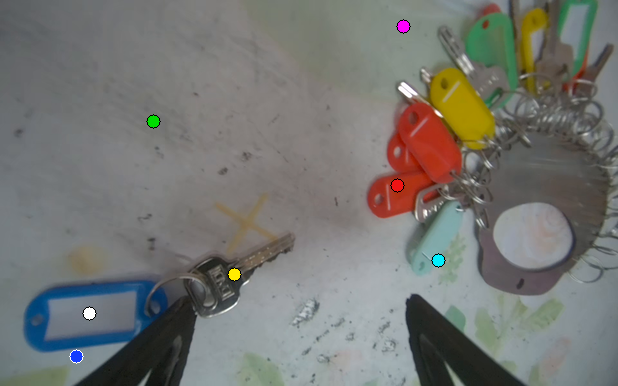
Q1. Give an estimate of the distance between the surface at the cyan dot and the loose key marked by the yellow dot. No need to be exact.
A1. Around 125 mm.

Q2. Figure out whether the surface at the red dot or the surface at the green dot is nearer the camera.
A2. The surface at the green dot.

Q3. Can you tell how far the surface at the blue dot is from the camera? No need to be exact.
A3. Around 91 mm.

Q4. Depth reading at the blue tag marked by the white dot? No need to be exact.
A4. Around 90 mm.

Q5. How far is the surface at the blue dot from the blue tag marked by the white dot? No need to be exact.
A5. Around 19 mm.

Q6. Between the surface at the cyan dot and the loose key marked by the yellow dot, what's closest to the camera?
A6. The loose key marked by the yellow dot.

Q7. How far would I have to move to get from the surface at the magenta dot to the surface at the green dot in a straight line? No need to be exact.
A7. Around 124 mm.

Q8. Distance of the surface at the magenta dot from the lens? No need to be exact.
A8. Around 110 mm.

